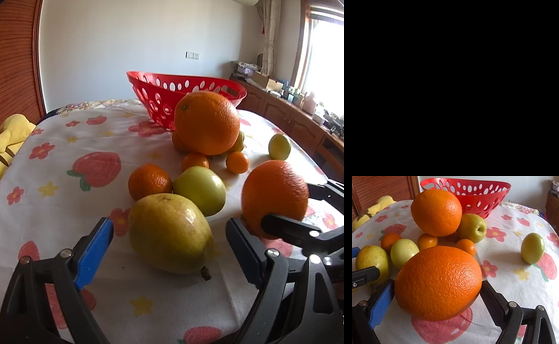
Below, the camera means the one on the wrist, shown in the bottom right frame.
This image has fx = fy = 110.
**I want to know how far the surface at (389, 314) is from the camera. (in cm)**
12.3 centimeters.

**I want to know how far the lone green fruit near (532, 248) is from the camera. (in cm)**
16.0 centimeters.

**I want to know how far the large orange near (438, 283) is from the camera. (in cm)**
8.0 centimeters.

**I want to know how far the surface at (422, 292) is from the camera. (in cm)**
7.7 centimeters.

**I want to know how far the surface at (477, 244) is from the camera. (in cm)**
22.2 centimeters.

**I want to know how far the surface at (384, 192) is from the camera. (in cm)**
71.7 centimeters.

